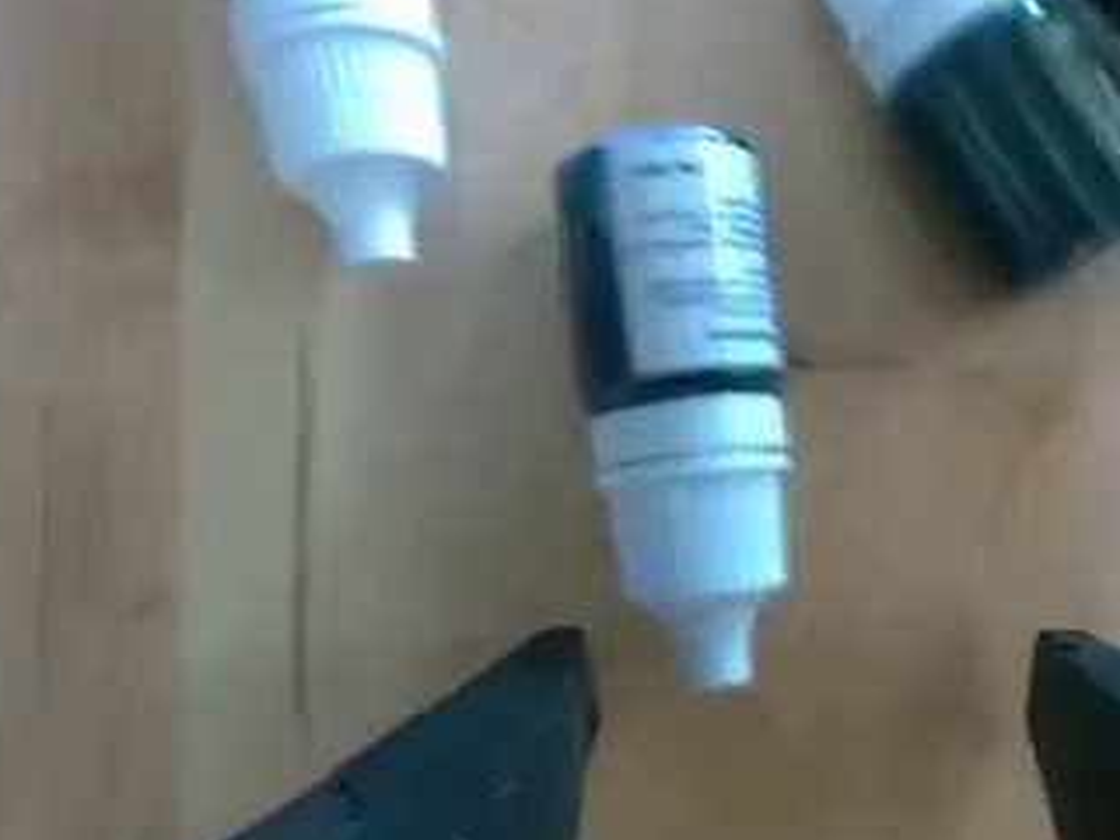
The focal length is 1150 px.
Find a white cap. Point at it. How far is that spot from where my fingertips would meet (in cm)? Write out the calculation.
Where the fingertips would meet: pixel (837, 695), depth ≈ 10.9 cm
White cap: pixel (337, 36), depth ≈ 9.1 cm
Forward = object depth - fingertip depth = 9.1 - 10.9 = -1.8 cm
Right of the fingertips ≈ -4.1 cm
Down from the fingertips ≈ -5.5 cm
Distance = √(forward² + right² + down²) = √((-1.8)² + (-4.1)² + (-5.5)²) = 7.1 cm
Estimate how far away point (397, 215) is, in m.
0.097
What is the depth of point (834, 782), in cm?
11.2
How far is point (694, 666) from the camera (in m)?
0.098
